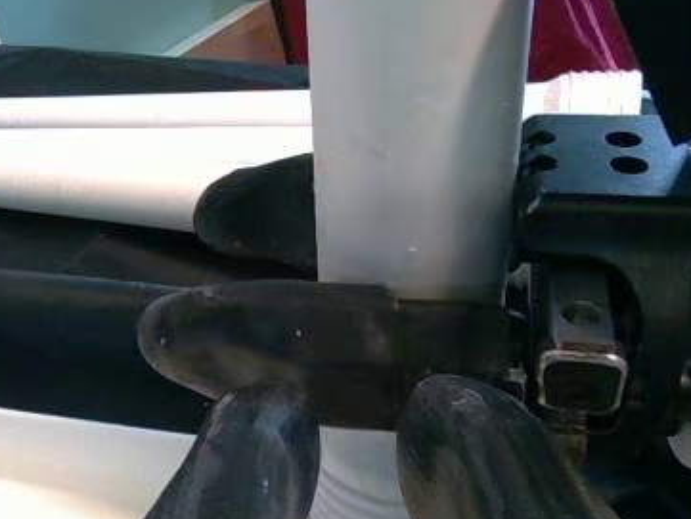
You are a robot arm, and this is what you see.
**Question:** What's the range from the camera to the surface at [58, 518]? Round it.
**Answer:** ~21 cm.

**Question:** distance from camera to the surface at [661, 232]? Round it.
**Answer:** ~12 cm.

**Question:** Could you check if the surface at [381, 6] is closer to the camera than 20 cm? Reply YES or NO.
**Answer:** YES.

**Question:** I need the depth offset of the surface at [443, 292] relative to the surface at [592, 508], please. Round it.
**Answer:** ~6 cm.

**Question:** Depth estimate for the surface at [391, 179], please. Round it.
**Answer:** ~13 cm.

